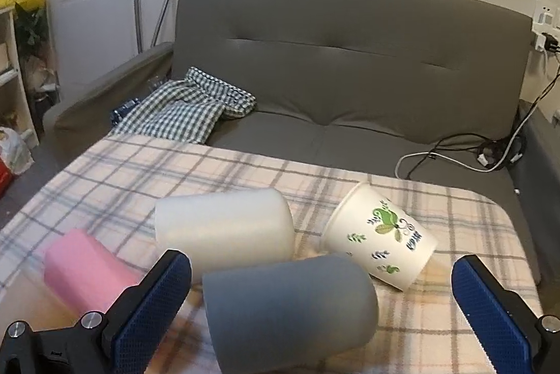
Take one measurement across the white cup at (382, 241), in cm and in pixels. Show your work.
Physical size ≈ 8.1 cm
Endpoints: (335, 208), (422, 268)
Size in pixels = √((422 - 335)² + (268 - 208)²) = 106 px
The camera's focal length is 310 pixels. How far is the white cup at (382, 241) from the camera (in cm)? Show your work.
Depth = focal length · physical size / size in pixels = 310 · 8.1 / 106 = 23.7 cm
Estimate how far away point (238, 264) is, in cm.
21.4
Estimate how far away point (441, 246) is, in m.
0.30
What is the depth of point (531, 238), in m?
0.62
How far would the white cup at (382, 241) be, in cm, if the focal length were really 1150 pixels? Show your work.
Depth = focal length · physical size / size in pixels = 1150 · 8.1 / 106 = 87.9 cm
